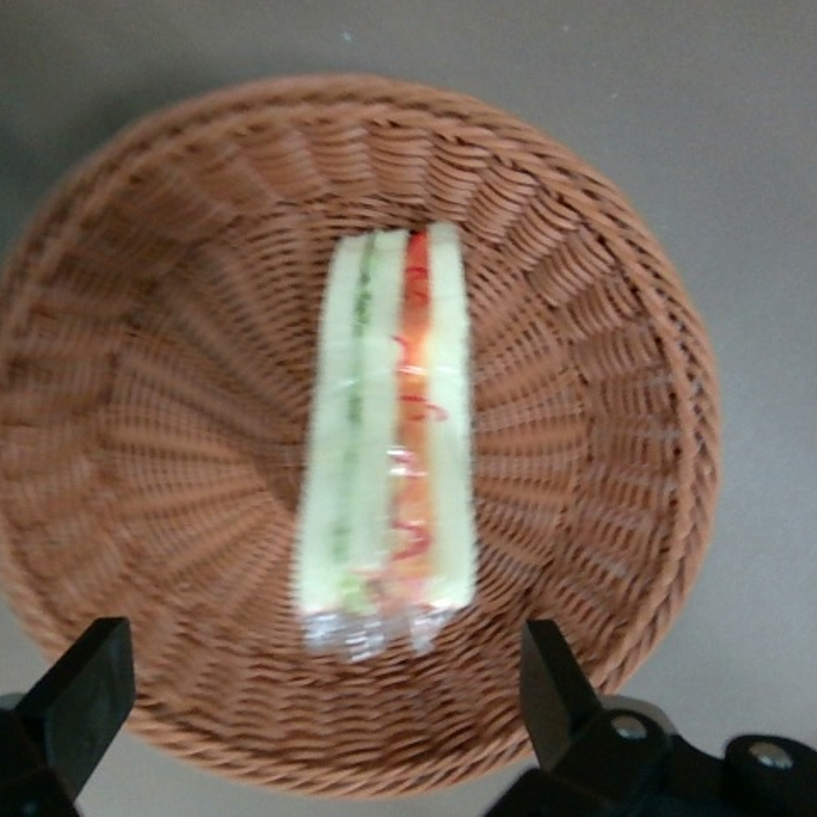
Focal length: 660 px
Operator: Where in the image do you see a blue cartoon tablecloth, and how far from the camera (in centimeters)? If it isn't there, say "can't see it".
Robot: can't see it
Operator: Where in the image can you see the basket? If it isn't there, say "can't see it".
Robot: (87, 428)
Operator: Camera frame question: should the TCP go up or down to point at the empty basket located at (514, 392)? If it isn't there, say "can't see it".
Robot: can't see it
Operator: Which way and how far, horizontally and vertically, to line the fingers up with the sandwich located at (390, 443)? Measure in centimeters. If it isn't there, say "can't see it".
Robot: 1.5 to the right / 3.8 up
